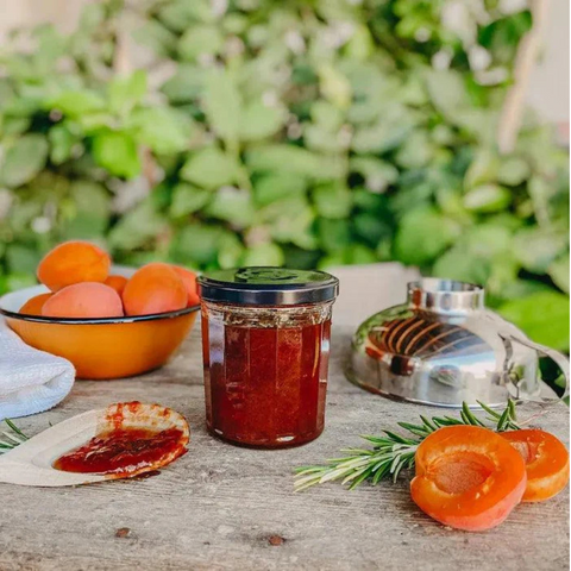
Of the whole apricot at pixel (85, 301) and the halved apricot at pixel (468, 477), the camera is closer to the halved apricot.
From the look of it, the surface at (437, 343) is 71.0 cm from the camera.
Looking through the camera, the glass jam jar is about 60.7 cm away.
The camera is separated from the rosemary sprig at pixel (396, 450) by 60.3 cm.
Between the metal jar lid and the surface at (131, 368), the one more in the foreground is the metal jar lid.
